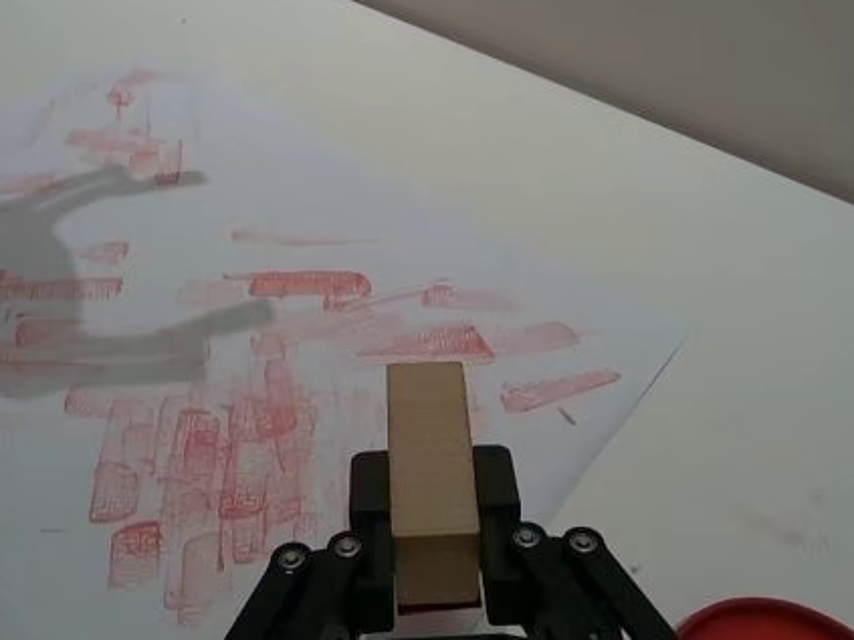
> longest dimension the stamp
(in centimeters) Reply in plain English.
Around 5.0 centimeters long.
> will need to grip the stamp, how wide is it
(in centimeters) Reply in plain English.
roughly 1.7 centimeters
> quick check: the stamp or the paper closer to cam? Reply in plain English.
Should be the stamp.
